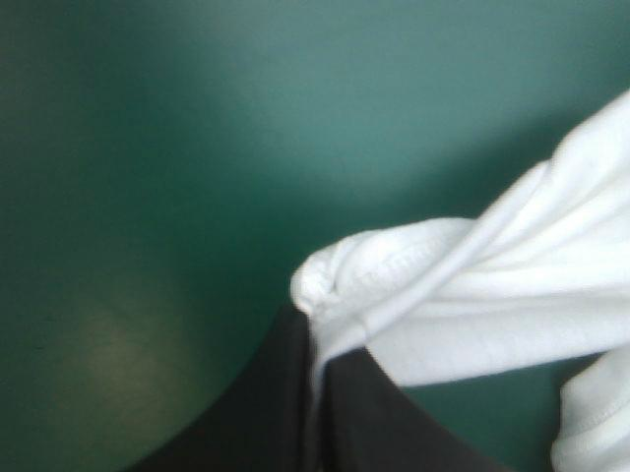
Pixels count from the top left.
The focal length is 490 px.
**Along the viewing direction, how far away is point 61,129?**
Point 61,129 sits about 19.9 centimetres away.

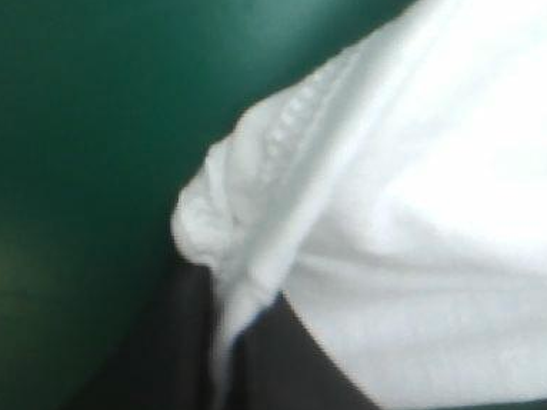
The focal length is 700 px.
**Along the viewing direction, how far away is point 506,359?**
Point 506,359 sits about 13.4 centimetres away.

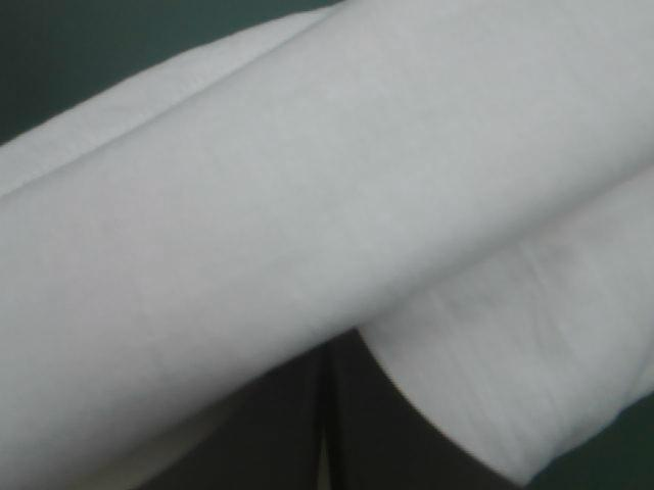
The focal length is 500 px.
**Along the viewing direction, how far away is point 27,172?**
Point 27,172 sits about 11.9 centimetres away.

